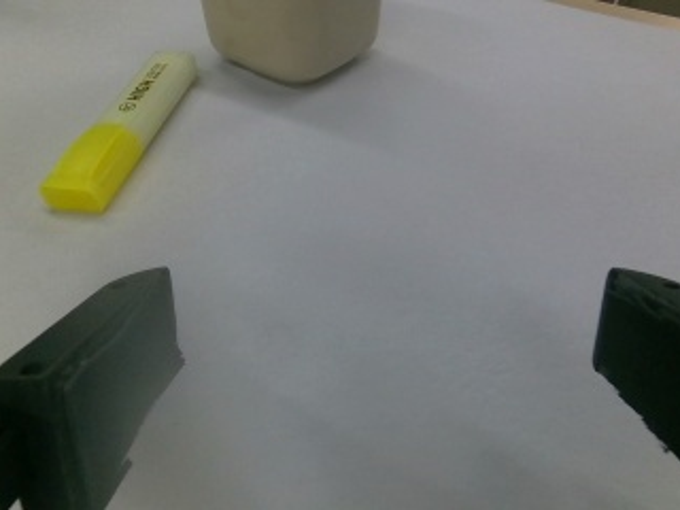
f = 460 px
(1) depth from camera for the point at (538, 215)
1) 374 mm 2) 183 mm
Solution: 2
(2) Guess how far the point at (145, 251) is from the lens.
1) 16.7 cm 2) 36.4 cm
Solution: 1
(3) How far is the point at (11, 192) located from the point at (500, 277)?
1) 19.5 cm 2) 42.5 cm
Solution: 1
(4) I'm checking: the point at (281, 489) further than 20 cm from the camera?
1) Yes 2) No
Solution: 2
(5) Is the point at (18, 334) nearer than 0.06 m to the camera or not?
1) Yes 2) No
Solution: 2
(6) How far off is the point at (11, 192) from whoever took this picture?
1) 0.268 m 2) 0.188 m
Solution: 2
